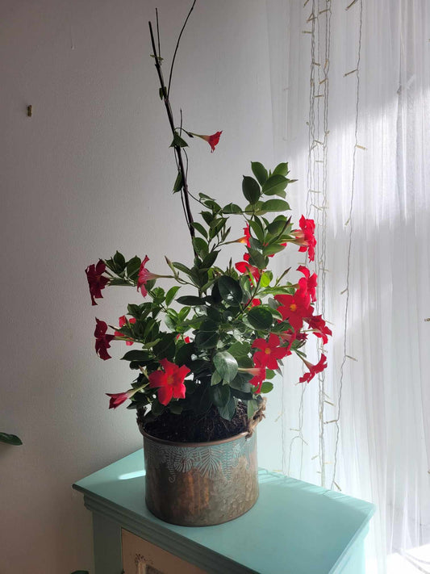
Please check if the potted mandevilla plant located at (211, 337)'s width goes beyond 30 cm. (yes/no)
yes
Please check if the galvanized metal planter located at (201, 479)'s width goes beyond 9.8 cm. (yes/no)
yes
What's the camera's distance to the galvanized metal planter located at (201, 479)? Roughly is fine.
138 cm
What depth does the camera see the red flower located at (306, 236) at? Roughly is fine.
135 cm
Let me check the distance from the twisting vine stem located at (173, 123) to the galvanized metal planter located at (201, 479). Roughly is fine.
70 cm
